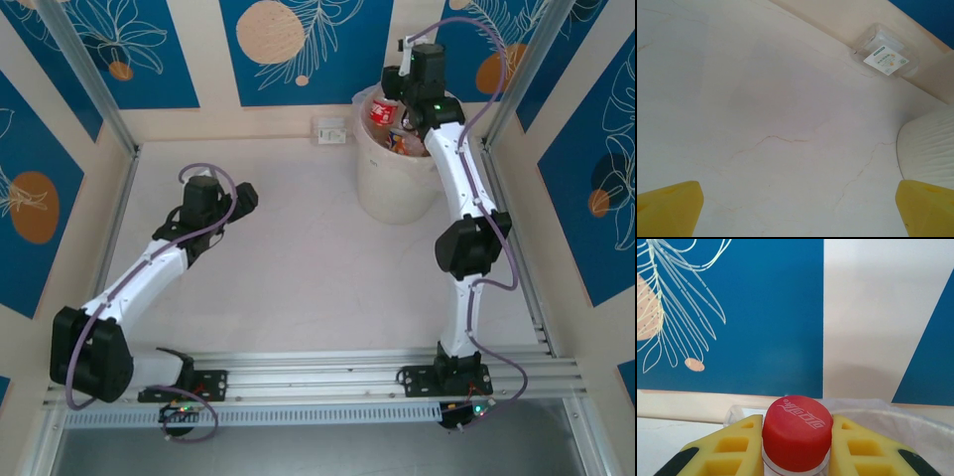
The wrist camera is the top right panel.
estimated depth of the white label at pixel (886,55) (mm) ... 442
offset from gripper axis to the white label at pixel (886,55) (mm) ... right 202 and up 10
